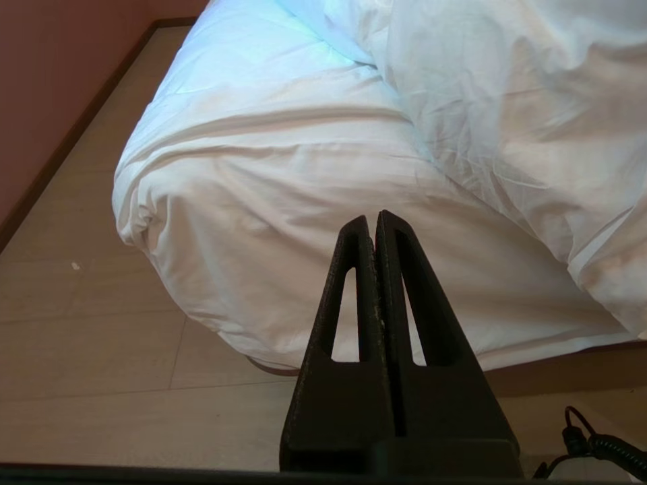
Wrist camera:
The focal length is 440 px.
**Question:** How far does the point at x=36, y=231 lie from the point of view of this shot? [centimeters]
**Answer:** It's 126.8 cm away.

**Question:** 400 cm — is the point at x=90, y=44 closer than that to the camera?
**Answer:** yes

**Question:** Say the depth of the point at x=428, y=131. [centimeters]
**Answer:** The camera is 39.6 cm from the point at x=428, y=131.

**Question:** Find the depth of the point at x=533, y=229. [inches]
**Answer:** Maybe 13.6 in.

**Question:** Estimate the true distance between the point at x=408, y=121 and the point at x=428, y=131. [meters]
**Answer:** It's about 0.041 m.

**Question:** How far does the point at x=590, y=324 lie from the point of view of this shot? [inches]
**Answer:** I'd estimate 20.0 in.

